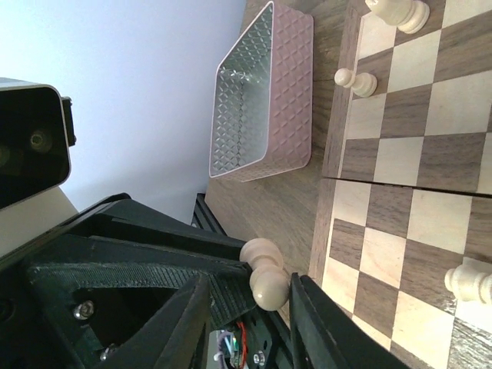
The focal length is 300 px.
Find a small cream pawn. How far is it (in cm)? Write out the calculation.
Position in the image: (269, 280)
Edge pixels: (250, 280), (282, 268)
Size in pixels = sqrt((282 - 250)**2 + (280 - 268)**2) = 34 px
Physical size ~ 1.1 cm
Depth = focal length * physical size / size in pixels = 300 * 1.1 / 34 = 9.7 cm
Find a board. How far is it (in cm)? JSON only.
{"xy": [397, 238], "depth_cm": 17.4}
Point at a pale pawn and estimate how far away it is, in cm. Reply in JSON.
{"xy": [407, 14], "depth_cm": 16.8}
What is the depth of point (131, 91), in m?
0.554
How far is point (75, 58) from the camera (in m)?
0.507
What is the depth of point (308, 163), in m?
0.305
